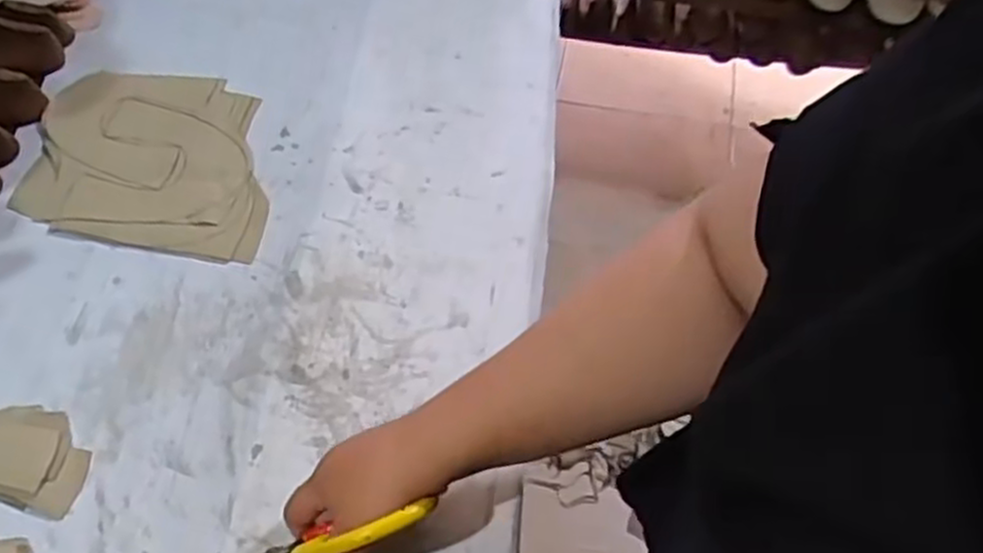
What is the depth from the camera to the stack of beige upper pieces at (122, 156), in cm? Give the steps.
Edge pixels: (7, 205), (270, 205)
Real size across the line of sight ≈ 26.8 cm
Size in pixels = 270 - 7 = 263 px
Focal length ≈ 770 px
Distance from the camera = focal length · real size / size in pixels = 770 · 26.8 / 263 = 78.5 cm
